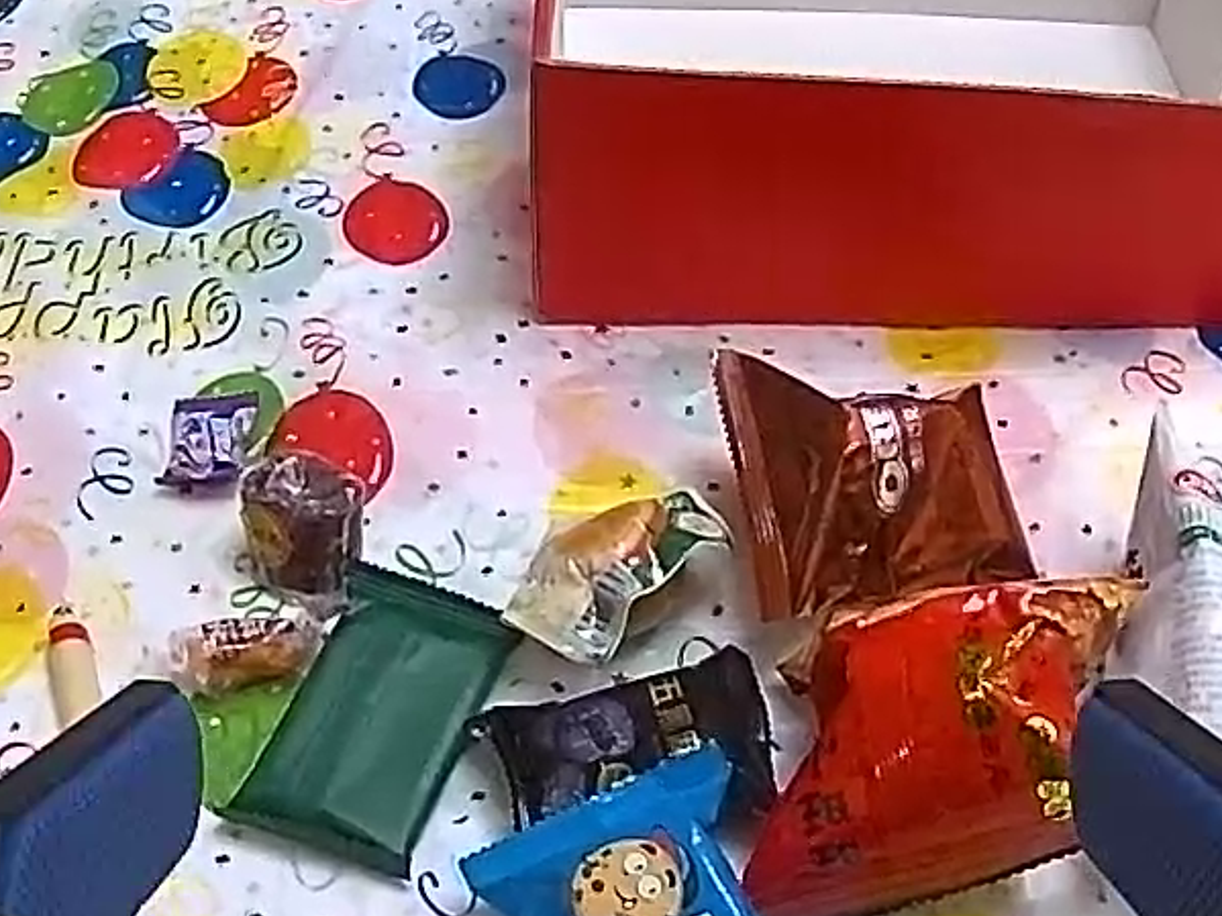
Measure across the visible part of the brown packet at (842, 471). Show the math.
Real span ≈ 7.4 cm
Opposite edges: (740, 497), (989, 434)
Span in pixels = √((989 - 740)² + (497 - 434)²) = 257 px
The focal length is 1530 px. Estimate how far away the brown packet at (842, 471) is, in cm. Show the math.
Depth = focal length · real span / span in pixels = 1530 · 7.4 / 257 = 44.1 cm
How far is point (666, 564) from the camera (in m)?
0.405
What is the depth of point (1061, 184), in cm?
47.0
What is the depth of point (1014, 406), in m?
0.492
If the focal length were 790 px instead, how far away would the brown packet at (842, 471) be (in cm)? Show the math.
Depth = focal length · real span / span in pixels = 790 · 7.4 / 257 = 22.7 cm
